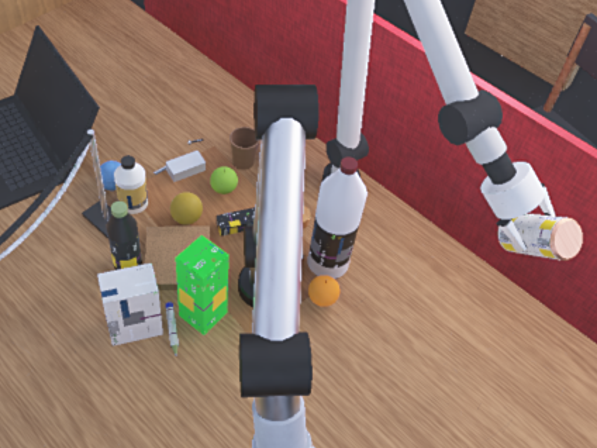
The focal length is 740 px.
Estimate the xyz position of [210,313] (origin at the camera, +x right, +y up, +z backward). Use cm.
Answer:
(-16.9, -17.1, -140.0)

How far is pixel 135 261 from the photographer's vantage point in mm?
1486

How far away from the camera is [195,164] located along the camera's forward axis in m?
1.67

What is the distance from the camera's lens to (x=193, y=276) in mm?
1299

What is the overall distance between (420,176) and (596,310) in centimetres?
49.5

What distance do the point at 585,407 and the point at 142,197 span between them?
0.97m

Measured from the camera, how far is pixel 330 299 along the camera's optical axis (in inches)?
57.76

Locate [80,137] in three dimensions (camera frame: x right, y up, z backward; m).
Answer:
(-0.478, 0.190, -1.584)

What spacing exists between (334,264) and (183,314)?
0.32m

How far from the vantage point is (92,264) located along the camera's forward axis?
1.51 metres

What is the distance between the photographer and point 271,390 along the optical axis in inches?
35.99

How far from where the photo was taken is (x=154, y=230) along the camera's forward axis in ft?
5.10

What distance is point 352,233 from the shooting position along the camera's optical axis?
4.719 feet

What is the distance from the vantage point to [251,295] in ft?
4.80

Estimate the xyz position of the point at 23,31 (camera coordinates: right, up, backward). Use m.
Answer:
(-0.748, 0.522, -1.944)
